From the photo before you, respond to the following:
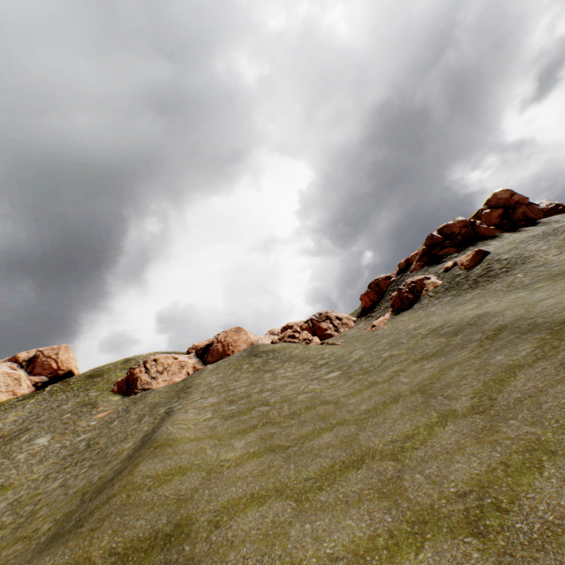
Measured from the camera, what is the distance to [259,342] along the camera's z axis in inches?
2921

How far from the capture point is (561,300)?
40.0 ft

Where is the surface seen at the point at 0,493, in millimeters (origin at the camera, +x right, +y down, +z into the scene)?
(-21139, 15846, 21172)

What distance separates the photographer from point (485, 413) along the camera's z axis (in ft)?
27.8

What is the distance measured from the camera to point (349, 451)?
9.54 meters

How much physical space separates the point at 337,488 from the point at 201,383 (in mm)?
26094

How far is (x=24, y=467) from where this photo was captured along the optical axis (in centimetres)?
2502

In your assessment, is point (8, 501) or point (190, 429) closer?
point (190, 429)

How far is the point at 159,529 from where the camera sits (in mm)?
8695

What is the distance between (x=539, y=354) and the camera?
381 inches

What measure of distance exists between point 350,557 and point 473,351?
10.7m

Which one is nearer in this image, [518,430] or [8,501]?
[518,430]

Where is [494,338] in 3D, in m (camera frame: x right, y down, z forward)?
(9.72, 2.57, 12.93)

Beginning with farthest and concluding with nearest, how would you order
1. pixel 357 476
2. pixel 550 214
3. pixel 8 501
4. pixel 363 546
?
1. pixel 550 214
2. pixel 8 501
3. pixel 357 476
4. pixel 363 546

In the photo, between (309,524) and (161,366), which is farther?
(161,366)

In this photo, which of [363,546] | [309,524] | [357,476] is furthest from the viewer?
[357,476]

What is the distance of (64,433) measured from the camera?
31703mm

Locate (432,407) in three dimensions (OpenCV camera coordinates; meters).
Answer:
(5.47, 4.57, 10.34)

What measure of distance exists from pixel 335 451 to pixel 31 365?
80840mm

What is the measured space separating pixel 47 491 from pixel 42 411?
35.2 metres

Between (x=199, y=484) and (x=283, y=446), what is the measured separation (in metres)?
3.41

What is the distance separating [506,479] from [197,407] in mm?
19668

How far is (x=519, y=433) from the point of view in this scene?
704cm
